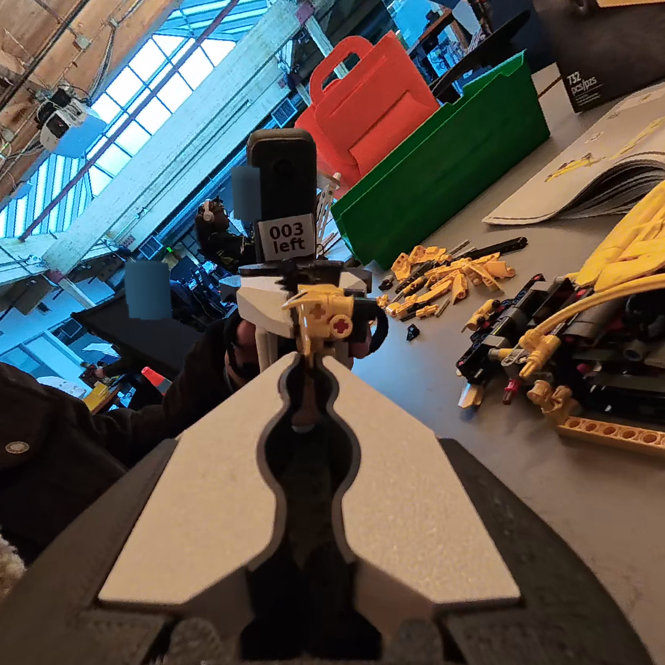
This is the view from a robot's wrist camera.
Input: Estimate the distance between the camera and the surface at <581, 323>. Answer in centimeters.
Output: 19.8 cm
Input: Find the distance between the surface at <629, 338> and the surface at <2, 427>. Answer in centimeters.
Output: 40.9 cm
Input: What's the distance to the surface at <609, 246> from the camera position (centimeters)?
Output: 18.7 cm
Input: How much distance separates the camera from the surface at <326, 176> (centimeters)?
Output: 108.6 cm
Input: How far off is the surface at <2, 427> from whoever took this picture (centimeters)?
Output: 30.5 cm
